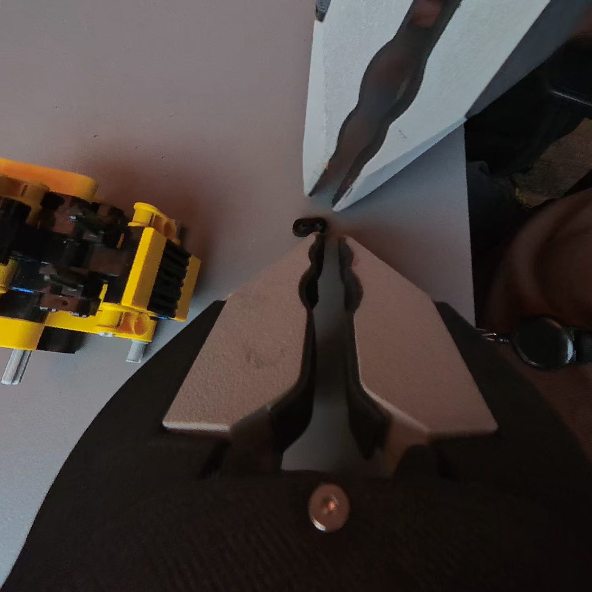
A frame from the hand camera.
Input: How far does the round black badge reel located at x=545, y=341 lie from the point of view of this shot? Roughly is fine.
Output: Its depth is about 17 cm.
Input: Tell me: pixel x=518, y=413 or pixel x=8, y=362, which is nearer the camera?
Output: Pixel x=518, y=413 is nearer.
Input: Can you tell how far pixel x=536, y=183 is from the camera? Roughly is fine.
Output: 97 cm from the camera.
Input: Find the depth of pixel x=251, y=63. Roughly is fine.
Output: It's roughly 17 cm from the lens.
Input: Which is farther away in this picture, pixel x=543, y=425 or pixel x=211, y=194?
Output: Looks like pixel x=211, y=194.
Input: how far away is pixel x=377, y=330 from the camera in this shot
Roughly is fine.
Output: It's roughly 8 cm from the lens.
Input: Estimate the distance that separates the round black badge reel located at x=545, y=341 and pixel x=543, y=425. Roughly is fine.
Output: approx 14 cm
